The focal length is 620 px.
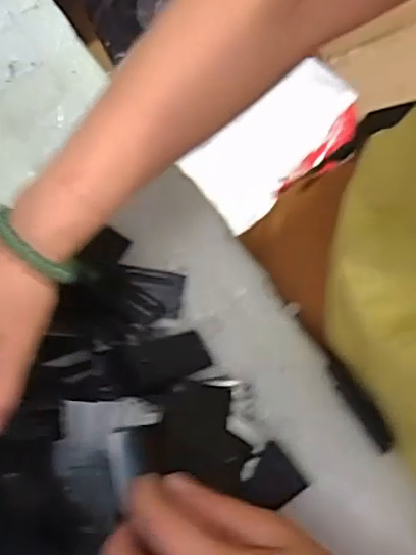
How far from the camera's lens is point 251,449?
0.435 meters

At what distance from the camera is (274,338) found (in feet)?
1.559

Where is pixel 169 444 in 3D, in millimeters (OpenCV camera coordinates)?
(-29, 113, 434)

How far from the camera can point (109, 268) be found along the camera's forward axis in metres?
0.472

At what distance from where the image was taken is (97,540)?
37.5 centimetres

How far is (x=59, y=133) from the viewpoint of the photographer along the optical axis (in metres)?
0.499

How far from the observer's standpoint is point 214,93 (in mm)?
323

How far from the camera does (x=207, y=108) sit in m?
0.328

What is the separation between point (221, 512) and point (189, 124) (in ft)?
0.659

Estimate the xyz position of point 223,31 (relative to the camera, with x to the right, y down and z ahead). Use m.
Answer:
(0.007, -0.123, 0.301)

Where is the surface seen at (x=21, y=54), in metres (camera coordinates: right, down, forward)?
(-0.161, -0.192, 0.504)

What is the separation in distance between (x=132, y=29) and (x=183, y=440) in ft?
3.034

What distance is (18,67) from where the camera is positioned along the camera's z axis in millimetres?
502

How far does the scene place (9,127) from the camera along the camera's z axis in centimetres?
49.5

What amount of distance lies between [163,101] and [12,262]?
4.72 inches
